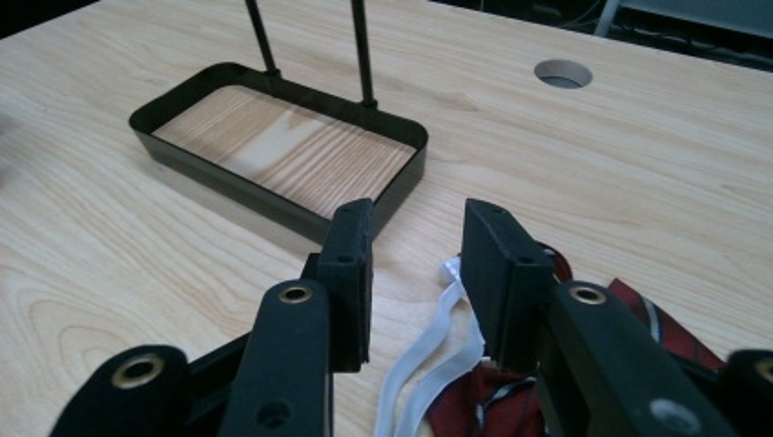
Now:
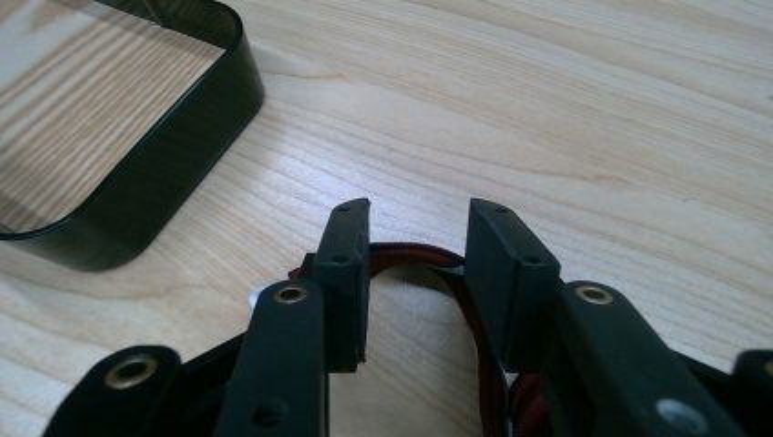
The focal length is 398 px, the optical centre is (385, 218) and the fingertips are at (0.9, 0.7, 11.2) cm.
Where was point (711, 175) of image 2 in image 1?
[690, 224]
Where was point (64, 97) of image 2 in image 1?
[317, 163]
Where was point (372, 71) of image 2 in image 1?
[485, 160]
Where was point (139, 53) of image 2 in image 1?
[354, 143]
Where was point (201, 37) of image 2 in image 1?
[391, 137]
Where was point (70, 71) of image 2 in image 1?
[317, 150]
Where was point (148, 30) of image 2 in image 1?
[356, 131]
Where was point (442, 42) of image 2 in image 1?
[524, 146]
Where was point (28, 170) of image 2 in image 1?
[306, 198]
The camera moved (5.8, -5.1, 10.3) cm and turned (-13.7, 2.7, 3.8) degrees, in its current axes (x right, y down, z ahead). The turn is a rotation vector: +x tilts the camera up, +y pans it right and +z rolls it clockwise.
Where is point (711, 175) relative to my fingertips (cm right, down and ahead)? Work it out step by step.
In image 1: (690, 224)
Lens distortion: small
Corrected for the turn = (690, 224) rotated by (13.7, -2.7, -3.8) degrees = (667, 109)
Shift in y = 109 − 175 = -66 px
Pixels from centre = 109 − 218 = -109 px
Depth = (focal length × move down − pixels from centre × move ahead) ÷ shift = (398 × (-5.1) − (-109) × 10.3) ÷ (-66) = (-2029.8 − (-1122.7)) ÷ (-66) = -907.1 ÷ (-66) = 13.7 cm
Right of the camera ≈ 11.4 cm
Down from the camera ≈ -1.5 cm
From the fingertips = (right, down, depth) − fingertips = (11.4, -1.5, 13.7) − (0.9, 0.7, 11.2) = (10.5, -2.2, 2.5) cm
Would closing now pinch that exact spot? no
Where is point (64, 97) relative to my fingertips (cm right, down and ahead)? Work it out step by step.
In image 1: (317, 163)
Lens distortion: small
Corrected for the turn = (317, 163) rotated by (13.7, -2.7, -3.8) degrees = (285, 65)
Shift in x = 285 − 64 = 221 px
Pixels from centre = 285 − 385 = -100 px
Depth = (focal length × move right − pixels from centre × move ahead) ÷ shift = (398 × 5.8 − (-100) × 10.3) ÷ 221 = (2308.4 − (-1030)) ÷ 221 = 3338.4 ÷ 221 = 15.1 cm
Right of the camera = (x − centre x) × depth ÷ focal length = (64 − 385) × 15.1 ÷ 398 = -12.2 cm
Down from the camera = (y − centre y) × depth ÷ focal length = (97 − 218) × 15.1 ÷ 398 = -4.6 cm
From the fingertips = (right, down, depth) − fingertips = (-12.2, -4.6, 15.1) − (0.9, 0.7, 11.2) = (-13.1, -5.3, 3.9) cm
Would closing now pinch that exact spot? no
